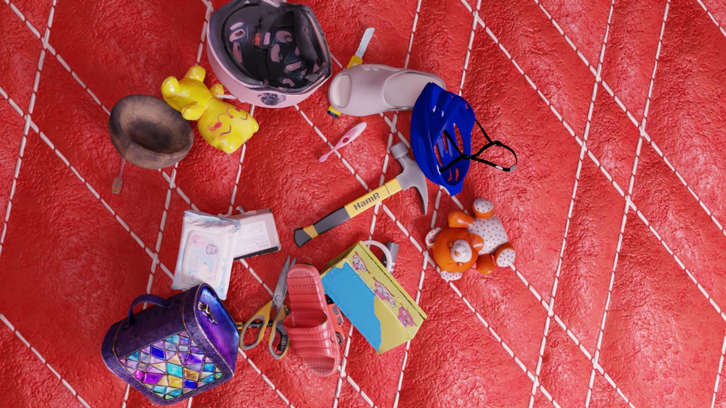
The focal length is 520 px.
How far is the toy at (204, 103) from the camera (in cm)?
107.5
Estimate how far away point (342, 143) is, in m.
1.14
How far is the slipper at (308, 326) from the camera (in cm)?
108.6
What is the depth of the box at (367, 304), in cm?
110.1
